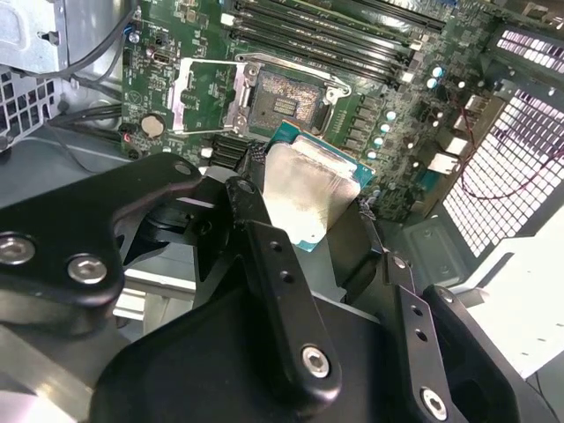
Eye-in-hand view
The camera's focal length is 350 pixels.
Operator: what depth is the spot at pixel (186, 341) at
(Unit: mm) Number only.
Robot: 62
Operator: Estimate the extra distance from the camera to the cpu cover at (207, 92) compared with the spot at pixel (233, 241). (Unit: mm) Number only.
Robot: 212
Operator: Not the pixel distance, the real one: how far is the cpu cover at (207, 92) from the spot at pixel (48, 236) (mm)? Number only.
Robot: 268
Operator: Range to the spot at pixel (510, 312) (mm)? Number only.
Robot: 483
Operator: Give me the depth of the spot at pixel (414, 388). (Unit: mm) Number only.
Robot: 65
Operator: How far is the spot at pixel (47, 123) from the spot at pixel (414, 388) (mm)? Number only.
Robot: 361
